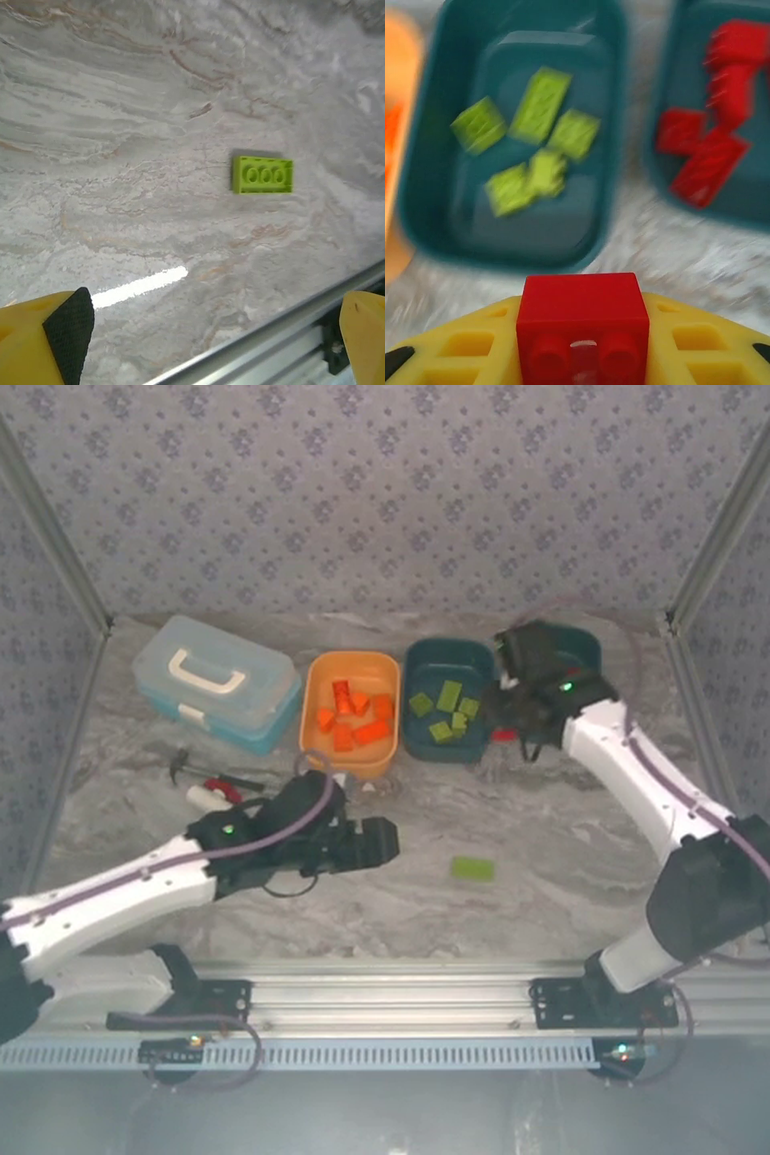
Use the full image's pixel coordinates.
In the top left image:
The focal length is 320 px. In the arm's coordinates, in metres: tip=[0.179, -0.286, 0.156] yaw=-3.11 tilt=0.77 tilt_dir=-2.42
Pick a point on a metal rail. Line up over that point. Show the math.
Metal rail: at (304, 328)
Spot straight below the gripper: (84, 245)
Error right in the image ≈ 0.222 m
Error up in the image ≈ -0.109 m
Image right, in the arm's axes = (cos(yaw), sin(yaw)) = (cos(-3.11), sin(-3.11)) = (-1.000, -0.032)
Image up, in the arm's axes = (-sin(yaw), cos(yaw)) = (0.032, -1.000)
Move = error right × image right + error up × image up = 0.222 × (-1.000, -0.032) + (-0.109) × (0.032, -1.000) = (-0.225, 0.102) m
New position = tip + move = (0.179, -0.286) + (-0.225, 0.102) = (-0.046, -0.184) m
Length of the move = √((-0.225)² + 0.102²) = 0.247 m
Lined up before moving (within 0.02 m)? 0.247 ≥ 0.02, so no
